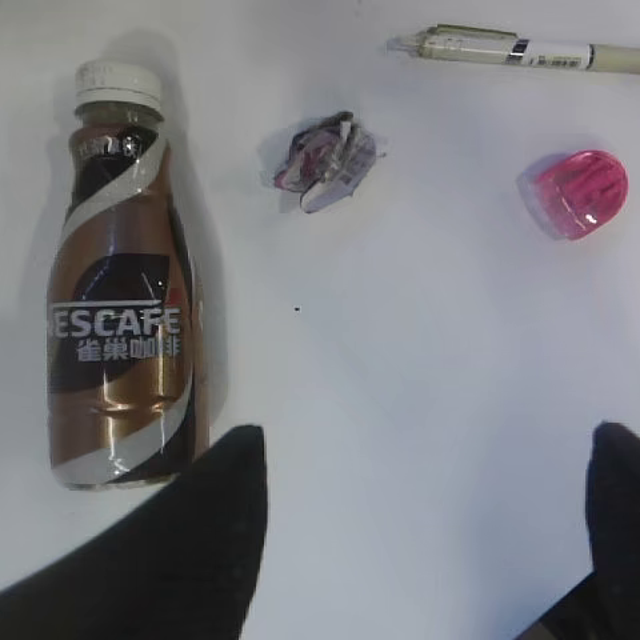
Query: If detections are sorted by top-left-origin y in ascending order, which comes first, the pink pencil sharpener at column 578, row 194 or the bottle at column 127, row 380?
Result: the pink pencil sharpener
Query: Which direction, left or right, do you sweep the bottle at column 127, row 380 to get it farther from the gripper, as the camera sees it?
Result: left
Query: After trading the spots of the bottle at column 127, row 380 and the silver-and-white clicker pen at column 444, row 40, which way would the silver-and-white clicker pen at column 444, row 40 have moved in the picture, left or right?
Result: left
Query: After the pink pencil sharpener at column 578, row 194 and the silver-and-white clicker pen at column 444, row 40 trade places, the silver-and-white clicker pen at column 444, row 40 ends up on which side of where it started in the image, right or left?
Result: right
